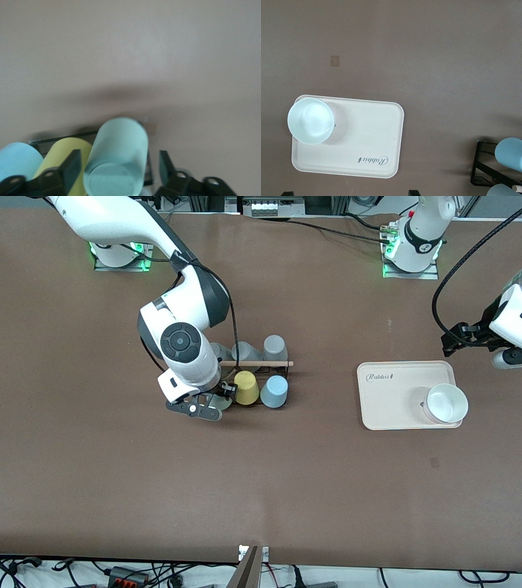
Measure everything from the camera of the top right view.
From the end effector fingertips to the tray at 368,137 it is 38.9 centimeters.
